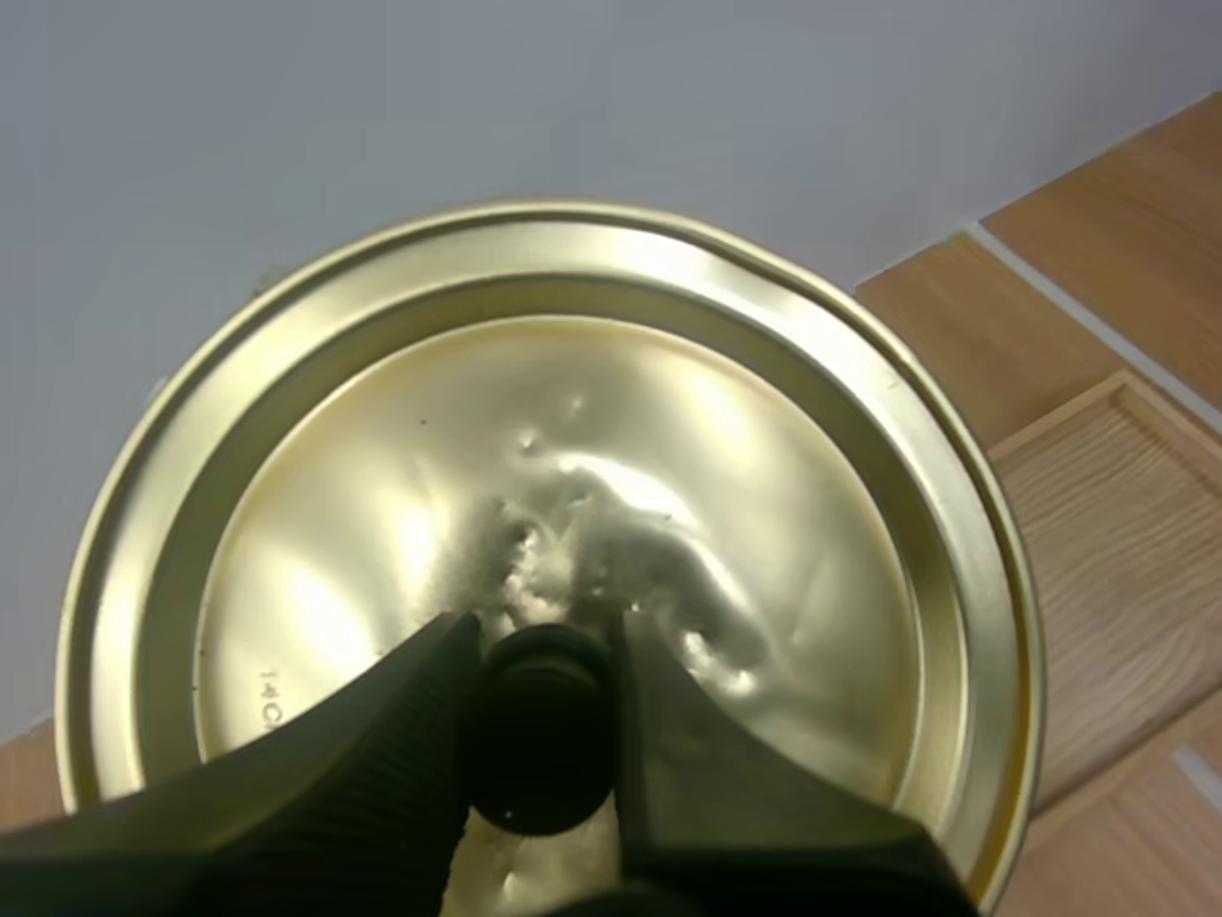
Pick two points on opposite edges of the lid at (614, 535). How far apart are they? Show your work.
Real size ≈ 17.0 cm
Edge pixels: (110, 479), (1028, 581)
Size in pixels = √((1028 - 110)² + (581 - 479)²) = 924 px
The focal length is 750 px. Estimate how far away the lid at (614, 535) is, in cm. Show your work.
Distance = focal length · real size / size in pixels = 750 · 17.0 / 924 = 13.8 cm
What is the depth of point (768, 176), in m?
0.386
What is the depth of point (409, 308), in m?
0.142
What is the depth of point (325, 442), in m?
0.146
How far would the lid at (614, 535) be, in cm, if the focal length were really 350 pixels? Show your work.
Distance = focal length · real size / size in pixels = 350 · 17.0 / 924 = 6.4 cm
